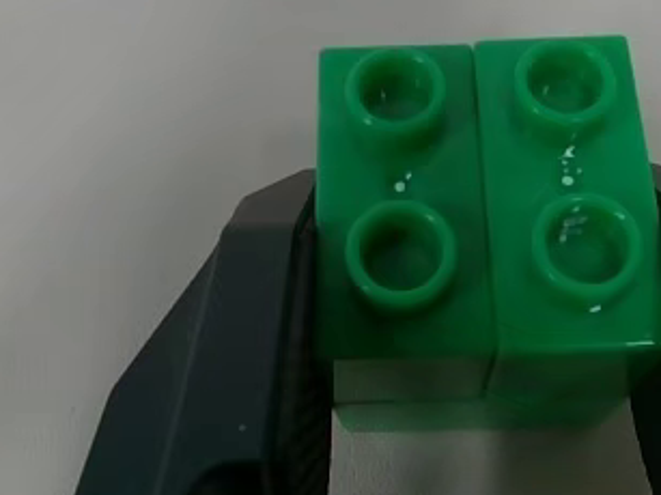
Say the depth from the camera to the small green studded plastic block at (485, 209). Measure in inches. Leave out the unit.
3

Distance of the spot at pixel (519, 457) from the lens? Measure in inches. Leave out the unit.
4

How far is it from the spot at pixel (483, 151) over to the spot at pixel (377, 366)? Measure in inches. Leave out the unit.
1

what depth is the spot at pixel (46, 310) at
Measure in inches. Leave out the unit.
4

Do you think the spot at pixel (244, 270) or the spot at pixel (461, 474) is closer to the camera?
spot at pixel (244, 270)

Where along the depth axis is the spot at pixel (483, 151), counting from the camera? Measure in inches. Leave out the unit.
3

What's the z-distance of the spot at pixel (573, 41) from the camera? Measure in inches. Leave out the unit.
3

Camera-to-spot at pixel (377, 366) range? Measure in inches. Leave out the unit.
3

